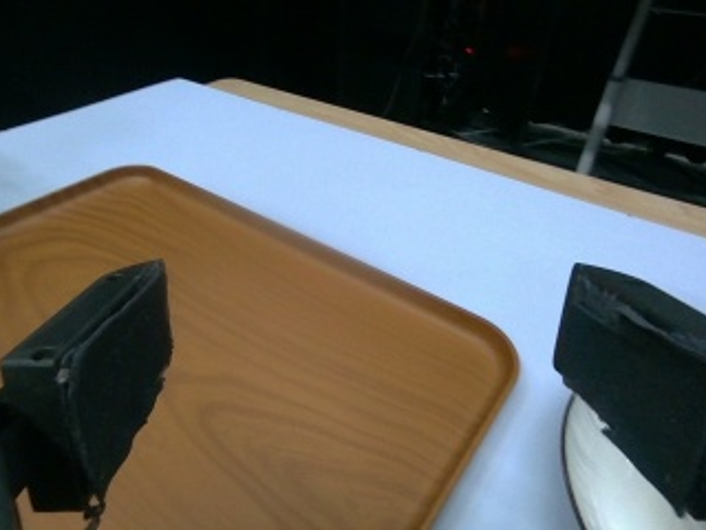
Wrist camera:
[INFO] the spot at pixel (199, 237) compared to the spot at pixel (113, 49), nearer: the spot at pixel (199, 237)
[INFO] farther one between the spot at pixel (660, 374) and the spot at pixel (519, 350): the spot at pixel (519, 350)
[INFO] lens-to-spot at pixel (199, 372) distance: 26.0 centimetres
